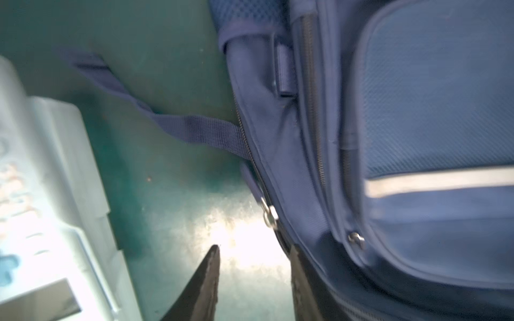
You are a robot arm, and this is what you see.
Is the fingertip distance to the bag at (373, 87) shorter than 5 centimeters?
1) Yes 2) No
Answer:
2
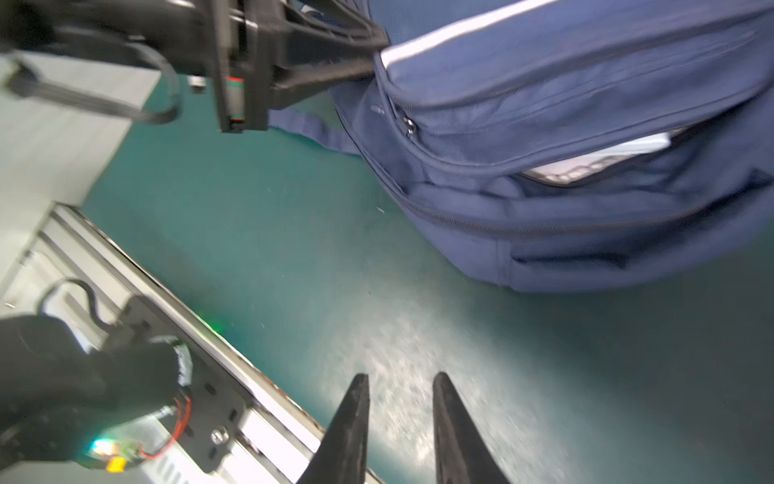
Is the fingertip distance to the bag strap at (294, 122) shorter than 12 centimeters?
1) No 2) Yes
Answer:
1
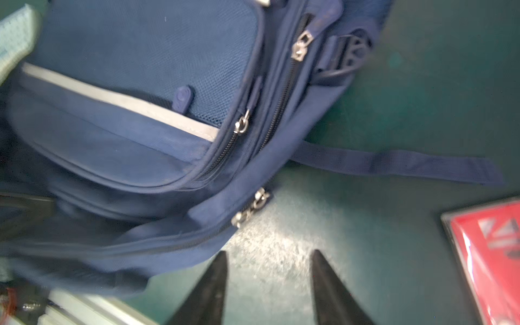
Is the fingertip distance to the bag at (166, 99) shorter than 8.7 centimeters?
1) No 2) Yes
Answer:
1
